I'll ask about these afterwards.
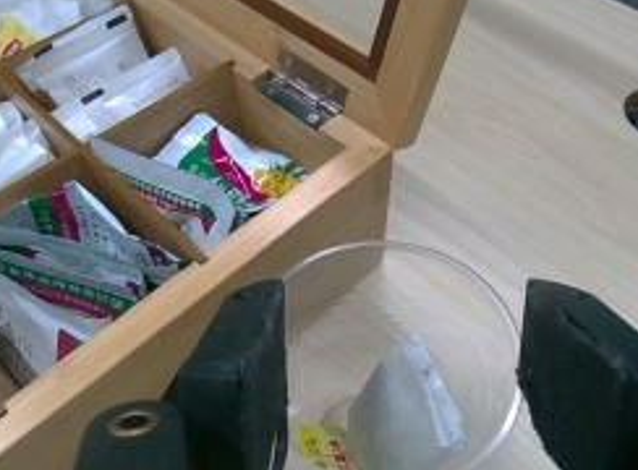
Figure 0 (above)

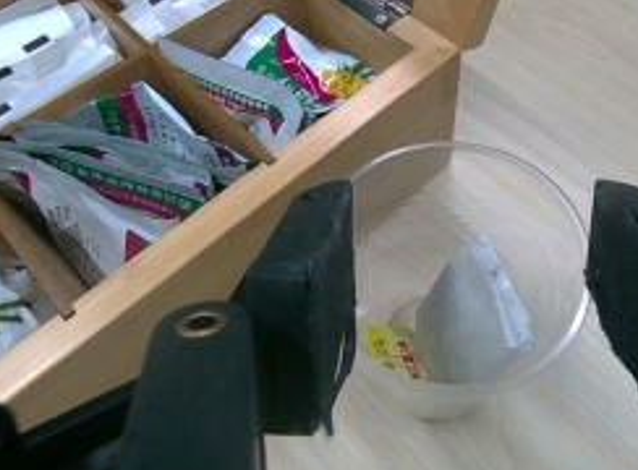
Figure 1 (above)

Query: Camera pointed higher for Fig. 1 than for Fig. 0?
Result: no
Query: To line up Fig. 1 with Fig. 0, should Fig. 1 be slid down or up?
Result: down
